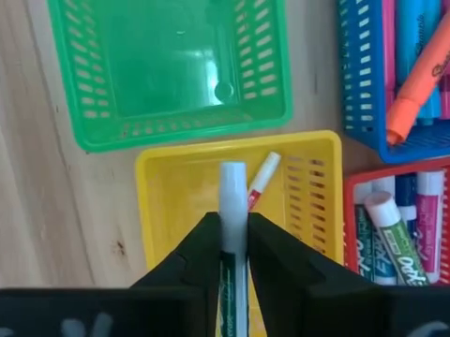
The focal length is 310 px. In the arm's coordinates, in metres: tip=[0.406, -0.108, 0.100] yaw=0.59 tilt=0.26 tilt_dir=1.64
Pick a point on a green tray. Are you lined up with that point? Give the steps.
Green tray: at (174, 131)
Going straight down, the gripper lands at: (232, 221)
Error right in the picture ≈ -0.019 m
Error up in the picture ≈ 0.032 m
Picture right, in the arm's axes = (cos(yaw), sin(yaw)) = (cos(0.59), sin(0.59)) = (0.831, 0.556)
Picture up, in the arm's axes = (-sin(yaw), cos(yaw)) = (-0.556, 0.831)
Move = error right × picture right + error up × picture up = -0.019 × (0.831, 0.556) + 0.032 × (-0.556, 0.831) = (-0.034, 0.016) m
Goal = tip + move = (0.406, -0.108) + (-0.034, 0.016) = (0.372, -0.092) m
Distance to move = √((-0.034)² + 0.016²) = 0.038 m
Lined up (within 0.02 m)? 0.038 ≥ 0.02, so no
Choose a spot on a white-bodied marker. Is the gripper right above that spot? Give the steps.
White-bodied marker: at (232, 202)
Going straight down, the gripper lands at: (232, 221)
Error right in the picture ≈ -0.003 m
Error up in the picture ≈ 0.009 m
Picture right, in the arm's axes = (cos(yaw), sin(yaw)) = (cos(0.59), sin(0.59)) = (0.831, 0.556)
Picture up, in the arm's axes = (-sin(yaw), cos(yaw)) = (-0.556, 0.831)
Move = error right × picture right + error up × picture up = -0.003 × (0.831, 0.556) + 0.009 × (-0.556, 0.831) = (-0.007, 0.006) m
Goal = tip + move = (0.406, -0.108) + (-0.007, 0.006) = (0.399, -0.102) m
Distance to move = √((-0.007)² + 0.006²) = 0.009 m
Lined up (within 0.02 m)? 0.009 < 0.02, so yes
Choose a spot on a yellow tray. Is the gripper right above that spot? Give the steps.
Yellow tray: at (174, 202)
Going straight down, the gripper lands at: (232, 221)
Error right in the picture ≈ -0.016 m
Error up in the picture ≈ -0.019 m, ignoring height (the point only appears above the landing spot because of the viewpoint)
Picture right, in the arm's axes = (cos(yaw), sin(yaw)) = (cos(0.59), sin(0.59)) = (0.831, 0.556)
Picture up, in the arm's axes = (-sin(yaw), cos(yaw)) = (-0.556, 0.831)
Move = error right × picture right + error up × picture up = -0.016 × (0.831, 0.556) + (-0.019) × (-0.556, 0.831) = (-0.003, -0.025) m
Goal = tip + move = (0.406, -0.108) + (-0.003, -0.025) = (0.403, -0.133) m
Distance to move = √((-0.003)² + (-0.025)²) = 0.025 m
Lined up (within 0.02 m)? 0.025 ≥ 0.02, so no
